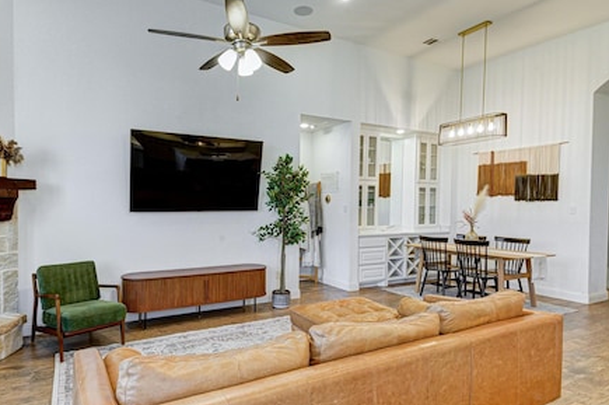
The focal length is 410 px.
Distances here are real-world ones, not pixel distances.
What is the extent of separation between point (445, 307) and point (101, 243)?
370 centimetres

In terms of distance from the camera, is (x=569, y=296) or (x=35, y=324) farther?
(x=569, y=296)

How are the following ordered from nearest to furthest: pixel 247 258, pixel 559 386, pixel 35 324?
pixel 559 386
pixel 35 324
pixel 247 258

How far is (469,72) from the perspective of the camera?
304 inches

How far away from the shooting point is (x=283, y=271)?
547 cm

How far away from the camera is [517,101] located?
697 centimetres

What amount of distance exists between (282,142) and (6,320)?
12.5ft

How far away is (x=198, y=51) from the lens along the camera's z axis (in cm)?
503

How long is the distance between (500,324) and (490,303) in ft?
0.42

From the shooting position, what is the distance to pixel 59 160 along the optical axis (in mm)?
4127

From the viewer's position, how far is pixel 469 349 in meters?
2.11

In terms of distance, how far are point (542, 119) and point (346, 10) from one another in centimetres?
356

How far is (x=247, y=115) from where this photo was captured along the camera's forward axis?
5.47 m

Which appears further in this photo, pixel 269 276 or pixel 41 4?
pixel 269 276

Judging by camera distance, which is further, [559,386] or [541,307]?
[541,307]

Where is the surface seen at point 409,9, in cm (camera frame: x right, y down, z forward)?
(131, -245, 544)

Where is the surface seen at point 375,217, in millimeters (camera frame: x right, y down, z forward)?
(1239, 285, 7355)

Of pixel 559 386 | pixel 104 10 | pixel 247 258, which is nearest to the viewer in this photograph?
pixel 559 386

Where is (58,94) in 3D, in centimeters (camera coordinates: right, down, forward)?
(-257, -112, 412)

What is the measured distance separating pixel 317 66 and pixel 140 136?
2.86 meters

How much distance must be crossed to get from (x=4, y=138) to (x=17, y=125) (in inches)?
7.2

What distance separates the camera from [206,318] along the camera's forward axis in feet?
15.7

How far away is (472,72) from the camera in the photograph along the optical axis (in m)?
7.68
